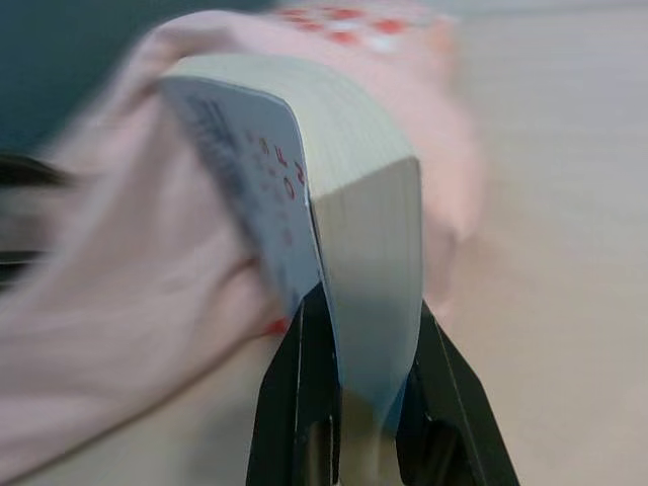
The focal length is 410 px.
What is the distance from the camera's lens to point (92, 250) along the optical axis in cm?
18.1

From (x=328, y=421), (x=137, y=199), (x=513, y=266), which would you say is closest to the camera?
(x=328, y=421)

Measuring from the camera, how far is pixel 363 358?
68 millimetres

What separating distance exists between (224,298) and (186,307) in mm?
17

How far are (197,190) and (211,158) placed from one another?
0.020 metres

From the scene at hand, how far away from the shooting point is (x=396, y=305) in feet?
0.213

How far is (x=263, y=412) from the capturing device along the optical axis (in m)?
0.065

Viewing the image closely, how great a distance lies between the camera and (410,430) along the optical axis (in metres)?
0.070

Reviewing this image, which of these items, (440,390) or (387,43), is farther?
(387,43)

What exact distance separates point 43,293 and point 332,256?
16.8 centimetres

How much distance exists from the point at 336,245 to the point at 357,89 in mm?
38

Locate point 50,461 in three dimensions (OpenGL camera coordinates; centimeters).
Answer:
(-12.3, -10.0, -18.8)

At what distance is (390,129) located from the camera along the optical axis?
68 millimetres

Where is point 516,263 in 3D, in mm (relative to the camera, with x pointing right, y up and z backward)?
(123, -15, -259)

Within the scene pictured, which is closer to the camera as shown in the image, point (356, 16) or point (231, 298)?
point (231, 298)

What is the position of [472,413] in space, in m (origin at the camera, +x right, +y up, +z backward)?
(0.024, -0.028, -0.065)

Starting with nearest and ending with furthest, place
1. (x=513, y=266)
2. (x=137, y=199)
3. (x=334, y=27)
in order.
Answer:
(x=137, y=199)
(x=513, y=266)
(x=334, y=27)

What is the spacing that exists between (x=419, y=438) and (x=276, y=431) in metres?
0.023

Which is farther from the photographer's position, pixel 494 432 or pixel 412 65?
pixel 412 65

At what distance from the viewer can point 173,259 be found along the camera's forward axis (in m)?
0.190

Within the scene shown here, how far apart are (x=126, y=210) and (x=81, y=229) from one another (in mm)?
20

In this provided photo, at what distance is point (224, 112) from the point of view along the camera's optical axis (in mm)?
133

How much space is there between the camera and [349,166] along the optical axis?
62 millimetres
